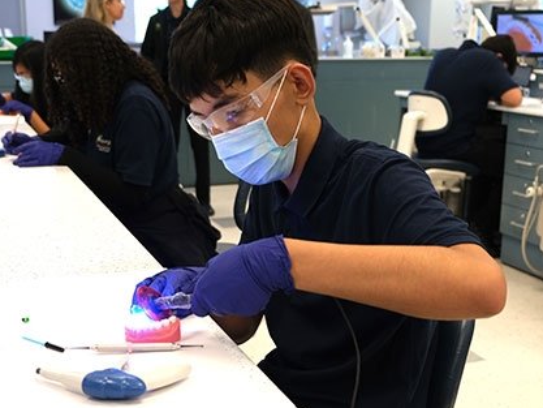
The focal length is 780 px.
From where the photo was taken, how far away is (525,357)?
8.76ft

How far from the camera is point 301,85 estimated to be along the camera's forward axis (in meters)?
1.05

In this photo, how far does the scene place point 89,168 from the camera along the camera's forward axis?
215 centimetres

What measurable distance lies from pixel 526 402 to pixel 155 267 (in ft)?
4.89

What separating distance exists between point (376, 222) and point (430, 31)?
790 cm

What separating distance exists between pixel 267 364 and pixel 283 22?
50 centimetres

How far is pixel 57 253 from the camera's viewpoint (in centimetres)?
142

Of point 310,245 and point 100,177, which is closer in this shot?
point 310,245

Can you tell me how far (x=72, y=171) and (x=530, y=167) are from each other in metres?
2.20

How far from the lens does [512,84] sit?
3.78m

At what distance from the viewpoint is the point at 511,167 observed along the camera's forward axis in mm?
3677

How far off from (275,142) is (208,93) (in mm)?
113

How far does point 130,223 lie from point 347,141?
115 centimetres

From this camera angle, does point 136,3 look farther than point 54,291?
Yes

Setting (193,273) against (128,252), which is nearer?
(193,273)

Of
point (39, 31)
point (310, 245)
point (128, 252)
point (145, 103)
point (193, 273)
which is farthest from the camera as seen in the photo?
point (39, 31)

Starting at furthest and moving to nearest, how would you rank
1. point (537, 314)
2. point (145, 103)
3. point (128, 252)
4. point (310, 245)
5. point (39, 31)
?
point (39, 31) > point (537, 314) > point (145, 103) > point (128, 252) > point (310, 245)

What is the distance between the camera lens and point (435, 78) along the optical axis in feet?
13.1

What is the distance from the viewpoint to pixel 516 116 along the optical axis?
11.9 feet

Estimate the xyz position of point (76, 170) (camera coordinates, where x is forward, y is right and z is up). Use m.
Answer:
(2.20, -0.55, 0.10)

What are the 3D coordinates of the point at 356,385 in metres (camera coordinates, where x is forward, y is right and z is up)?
(1.03, 0.11, -0.24)

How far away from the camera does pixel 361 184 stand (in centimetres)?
102

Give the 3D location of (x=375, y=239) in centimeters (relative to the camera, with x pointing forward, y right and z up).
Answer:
(101, 13, -5)
